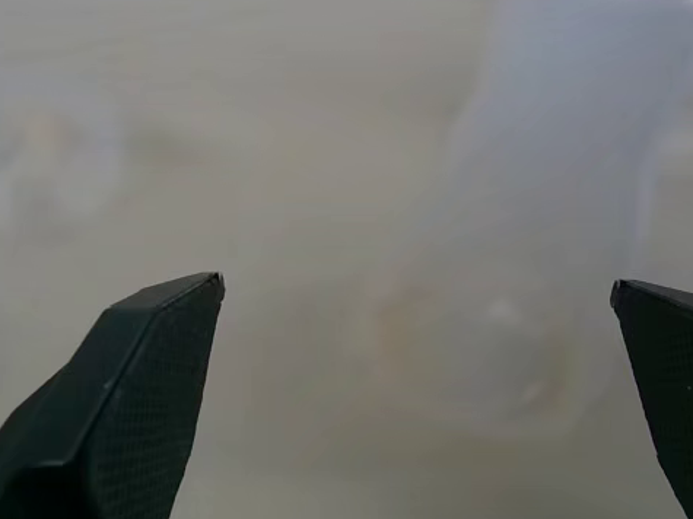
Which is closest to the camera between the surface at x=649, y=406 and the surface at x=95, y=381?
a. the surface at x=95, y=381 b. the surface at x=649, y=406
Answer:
a. the surface at x=95, y=381
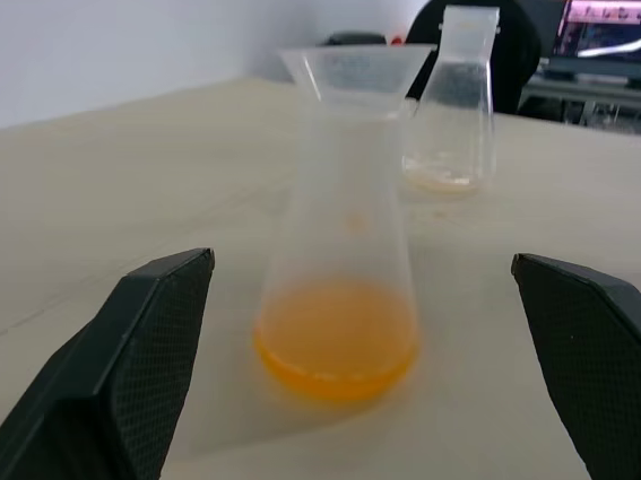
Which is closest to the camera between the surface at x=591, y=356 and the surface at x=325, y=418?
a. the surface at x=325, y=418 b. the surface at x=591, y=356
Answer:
b. the surface at x=591, y=356
